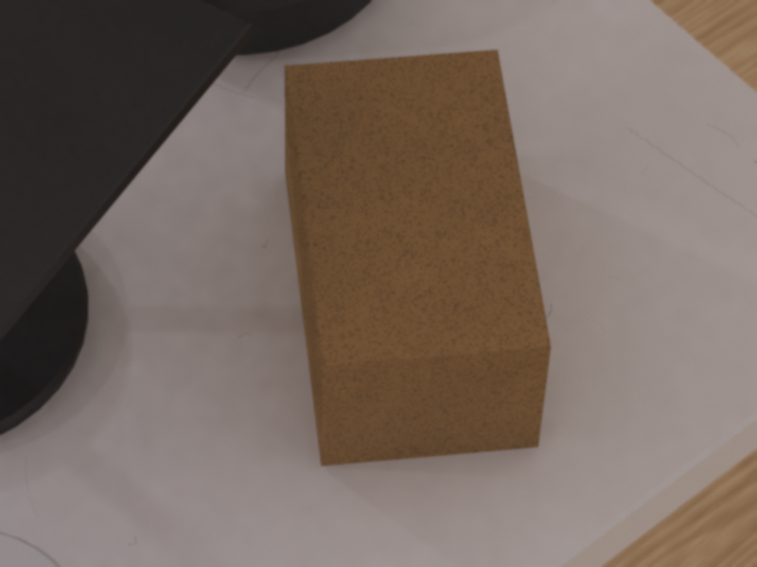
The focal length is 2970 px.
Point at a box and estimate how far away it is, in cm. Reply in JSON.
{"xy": [413, 258], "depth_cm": 107.5}
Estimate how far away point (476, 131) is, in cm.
110.9
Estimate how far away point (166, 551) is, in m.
1.083
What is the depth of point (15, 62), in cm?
103.5
